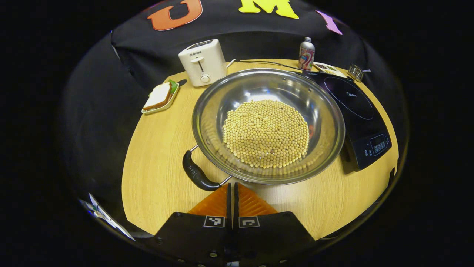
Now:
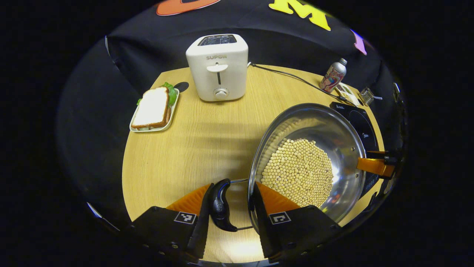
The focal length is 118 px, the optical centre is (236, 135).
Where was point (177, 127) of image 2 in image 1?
[175, 105]
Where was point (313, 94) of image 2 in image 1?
hidden
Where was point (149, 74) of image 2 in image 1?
[156, 77]
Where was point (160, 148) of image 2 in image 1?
[161, 120]
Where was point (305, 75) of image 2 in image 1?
[286, 62]
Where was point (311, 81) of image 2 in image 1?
[290, 64]
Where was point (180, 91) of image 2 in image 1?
[180, 84]
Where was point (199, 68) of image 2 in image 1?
[187, 62]
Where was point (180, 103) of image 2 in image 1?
[179, 91]
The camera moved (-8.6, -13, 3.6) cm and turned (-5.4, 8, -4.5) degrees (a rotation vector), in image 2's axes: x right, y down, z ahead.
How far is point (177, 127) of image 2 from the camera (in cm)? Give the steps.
Same point in image 1: (175, 105)
Lens distortion: too large to triangulate
Depth by eye: about 25.2 cm
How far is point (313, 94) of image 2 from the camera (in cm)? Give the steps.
Same point in image 1: hidden, so can't triangulate
Depth by eye: about 32.4 cm
